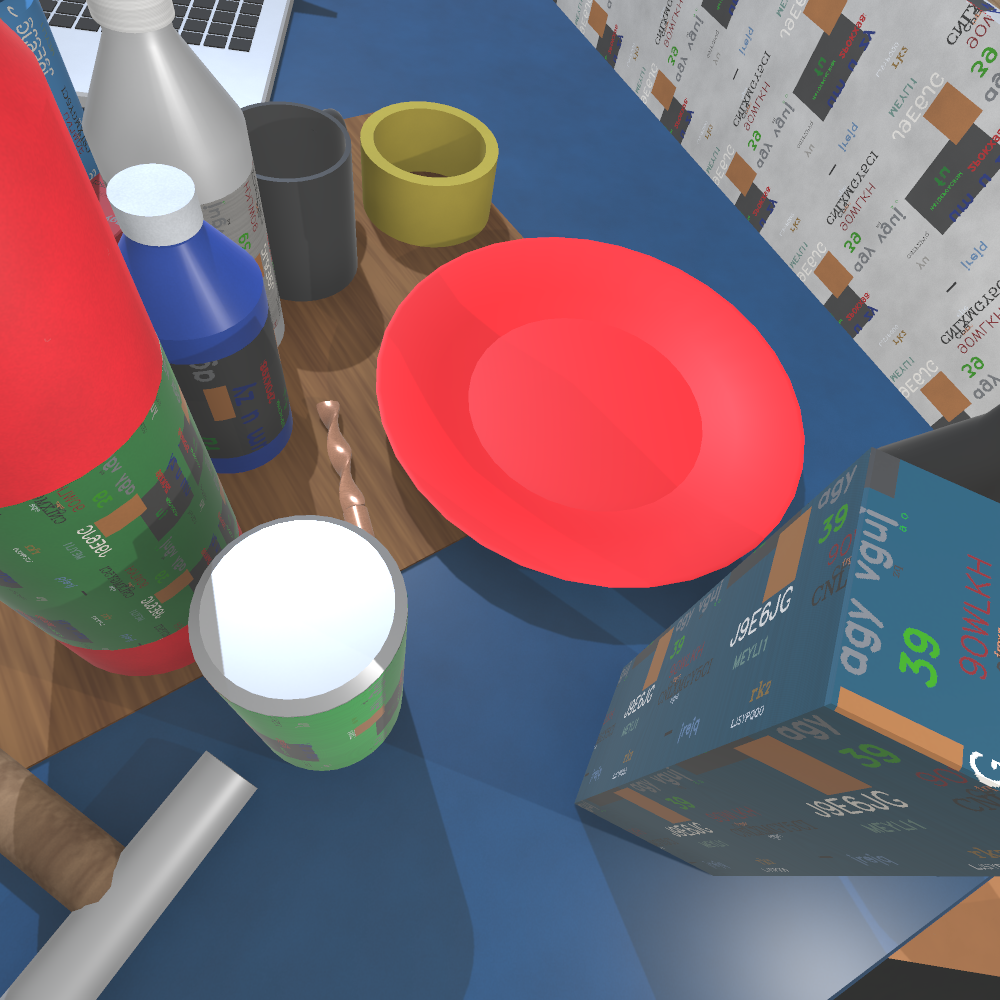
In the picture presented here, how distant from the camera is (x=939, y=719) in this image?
0.13 meters

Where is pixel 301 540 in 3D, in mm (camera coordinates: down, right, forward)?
(13, -64, 213)

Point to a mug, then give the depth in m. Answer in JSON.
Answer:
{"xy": [305, 204], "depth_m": 0.364}

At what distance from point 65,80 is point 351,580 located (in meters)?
0.34

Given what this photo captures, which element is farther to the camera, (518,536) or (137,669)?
(518,536)

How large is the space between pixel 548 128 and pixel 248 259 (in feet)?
1.24

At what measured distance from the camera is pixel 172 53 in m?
0.26

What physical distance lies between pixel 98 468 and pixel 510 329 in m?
0.30

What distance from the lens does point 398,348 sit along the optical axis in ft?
1.26

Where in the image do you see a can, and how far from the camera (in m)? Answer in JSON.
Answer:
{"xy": [305, 637], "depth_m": 0.197}

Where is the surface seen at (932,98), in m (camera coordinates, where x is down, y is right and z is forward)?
(-0.319, 0.344, 0.524)

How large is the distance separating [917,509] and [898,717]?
2.03 inches

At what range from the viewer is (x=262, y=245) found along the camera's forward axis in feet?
1.12

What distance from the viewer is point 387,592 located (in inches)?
8.19

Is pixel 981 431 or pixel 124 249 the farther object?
pixel 124 249

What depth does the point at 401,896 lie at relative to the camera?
0.27 meters

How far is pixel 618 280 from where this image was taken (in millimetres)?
451

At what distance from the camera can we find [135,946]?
241 mm

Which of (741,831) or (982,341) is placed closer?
(741,831)
